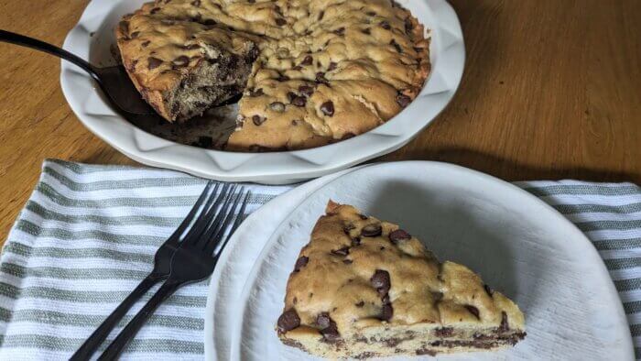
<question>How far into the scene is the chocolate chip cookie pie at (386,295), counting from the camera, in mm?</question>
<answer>I'd estimate 405mm.</answer>
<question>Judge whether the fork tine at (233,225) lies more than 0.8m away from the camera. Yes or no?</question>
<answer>No.</answer>
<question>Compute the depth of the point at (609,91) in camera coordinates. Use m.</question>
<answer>Roughly 0.585m.</answer>
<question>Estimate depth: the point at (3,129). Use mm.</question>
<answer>That's 559mm.</answer>
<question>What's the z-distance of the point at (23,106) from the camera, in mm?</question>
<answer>It's about 578mm away.</answer>
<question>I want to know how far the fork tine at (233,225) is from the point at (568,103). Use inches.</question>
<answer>Roughly 10.1in in a straight line.</answer>
